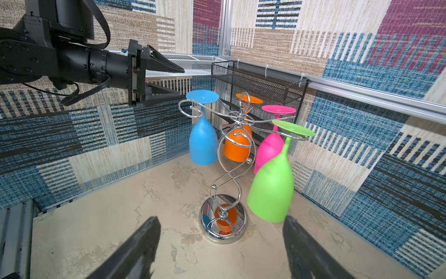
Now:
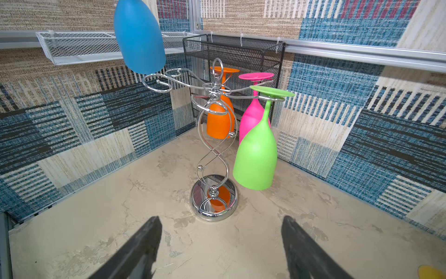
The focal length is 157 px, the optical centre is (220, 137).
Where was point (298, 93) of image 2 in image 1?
[317, 126]
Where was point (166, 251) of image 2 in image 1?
[171, 266]
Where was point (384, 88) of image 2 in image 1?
[409, 136]
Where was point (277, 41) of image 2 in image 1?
[301, 77]
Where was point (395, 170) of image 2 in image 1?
[418, 223]
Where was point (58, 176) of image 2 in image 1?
[82, 173]
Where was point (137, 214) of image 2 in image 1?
hidden
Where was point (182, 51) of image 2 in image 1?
[209, 73]
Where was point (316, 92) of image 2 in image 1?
[336, 128]
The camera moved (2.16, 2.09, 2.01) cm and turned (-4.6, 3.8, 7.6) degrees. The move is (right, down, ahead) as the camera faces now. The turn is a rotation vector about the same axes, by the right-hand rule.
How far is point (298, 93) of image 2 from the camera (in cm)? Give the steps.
In image 1: (317, 126)
Lens distortion: small
Corrected for the turn = (317, 126) rotated by (4.6, -3.8, -7.6) degrees = (301, 102)
Parallax in y = 102 - 93 = 9 px, too small to triangulate
Depth ≈ 52.6 cm
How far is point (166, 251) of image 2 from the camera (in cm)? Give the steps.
In image 1: (171, 266)
Lens distortion: small, but non-square pixels can throw off triangulation
Depth ≈ 37.0 cm
